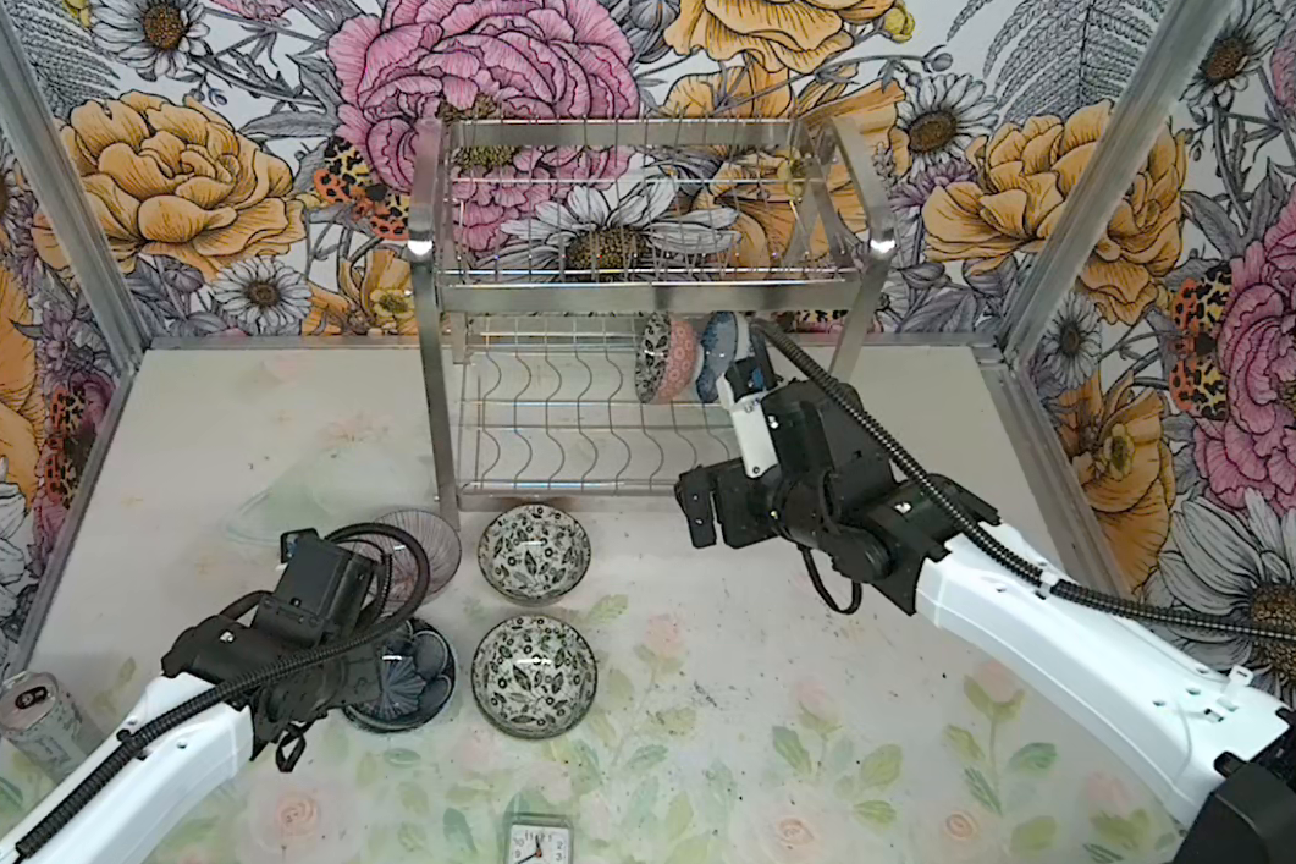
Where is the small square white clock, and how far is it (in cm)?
(540, 843), 81.3 cm
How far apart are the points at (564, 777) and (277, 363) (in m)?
0.649
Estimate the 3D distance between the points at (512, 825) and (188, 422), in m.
0.624
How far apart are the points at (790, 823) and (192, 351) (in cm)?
91.6
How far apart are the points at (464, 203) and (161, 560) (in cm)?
53.1
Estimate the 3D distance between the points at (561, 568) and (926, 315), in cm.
64.7
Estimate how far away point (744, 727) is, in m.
0.905
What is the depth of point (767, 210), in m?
1.118
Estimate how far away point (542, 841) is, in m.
0.818
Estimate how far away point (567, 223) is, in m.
1.136
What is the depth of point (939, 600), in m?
0.559
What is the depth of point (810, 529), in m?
0.660
